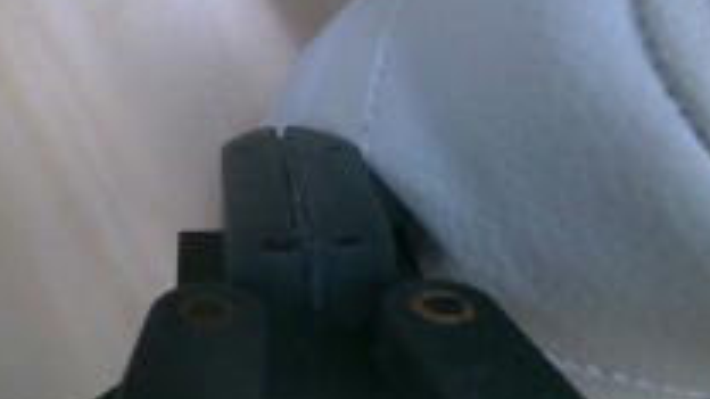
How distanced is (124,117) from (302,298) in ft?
0.360

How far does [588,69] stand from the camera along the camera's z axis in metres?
0.075

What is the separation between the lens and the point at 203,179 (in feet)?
0.575

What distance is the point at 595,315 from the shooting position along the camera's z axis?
0.087m

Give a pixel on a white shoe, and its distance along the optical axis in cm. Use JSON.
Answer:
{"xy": [588, 182], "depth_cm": 7.9}

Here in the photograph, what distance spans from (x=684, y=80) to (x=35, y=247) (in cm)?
14.1

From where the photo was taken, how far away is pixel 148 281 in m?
0.169

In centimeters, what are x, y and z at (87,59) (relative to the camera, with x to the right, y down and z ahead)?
(-6.6, -3.4, 17.3)

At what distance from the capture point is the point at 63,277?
6.50 inches

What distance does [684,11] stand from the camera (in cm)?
7.2

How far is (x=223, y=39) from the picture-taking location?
181 millimetres

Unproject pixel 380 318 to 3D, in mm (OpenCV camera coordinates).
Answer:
(2, 11, 74)

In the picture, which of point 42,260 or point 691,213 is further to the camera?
point 42,260

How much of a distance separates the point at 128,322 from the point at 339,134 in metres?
0.087

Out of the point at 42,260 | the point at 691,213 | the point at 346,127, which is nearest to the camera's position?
the point at 691,213

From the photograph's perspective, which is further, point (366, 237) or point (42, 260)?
point (42, 260)

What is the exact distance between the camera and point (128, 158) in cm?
17.2

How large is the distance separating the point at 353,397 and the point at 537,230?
27 millimetres
